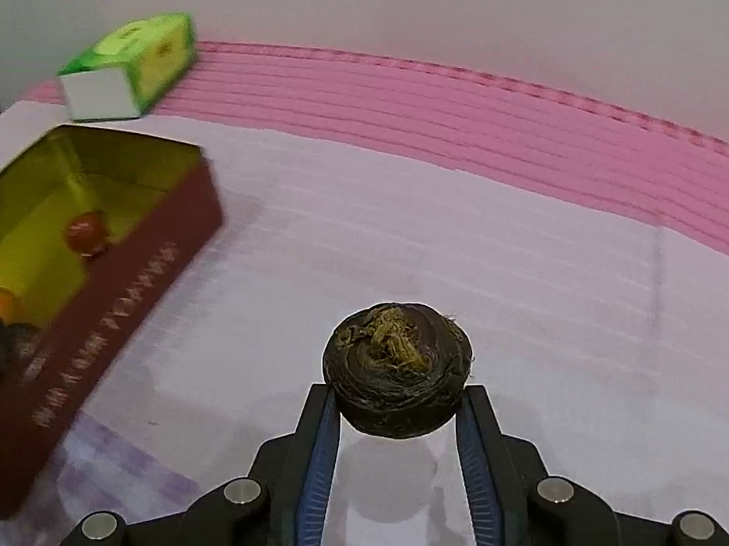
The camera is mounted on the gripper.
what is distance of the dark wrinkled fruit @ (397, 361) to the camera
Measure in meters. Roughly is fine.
0.11
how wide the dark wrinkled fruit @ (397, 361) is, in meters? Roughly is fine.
0.03
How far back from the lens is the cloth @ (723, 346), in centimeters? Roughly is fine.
23
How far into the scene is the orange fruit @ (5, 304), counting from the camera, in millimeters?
208
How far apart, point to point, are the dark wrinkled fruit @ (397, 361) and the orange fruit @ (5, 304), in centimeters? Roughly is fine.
24
